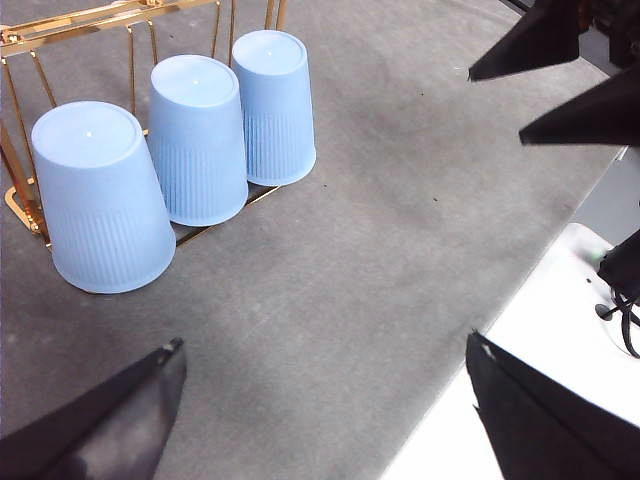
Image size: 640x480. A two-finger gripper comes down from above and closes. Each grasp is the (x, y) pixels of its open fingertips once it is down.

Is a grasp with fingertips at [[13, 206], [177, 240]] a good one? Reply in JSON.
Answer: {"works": false, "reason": "slips"}

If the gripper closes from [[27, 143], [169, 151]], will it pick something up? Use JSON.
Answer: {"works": true}

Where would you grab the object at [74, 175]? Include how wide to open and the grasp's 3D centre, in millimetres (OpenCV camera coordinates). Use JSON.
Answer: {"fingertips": [[20, 194], [174, 175]], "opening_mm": 84, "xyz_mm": [-136, -34, 275]}

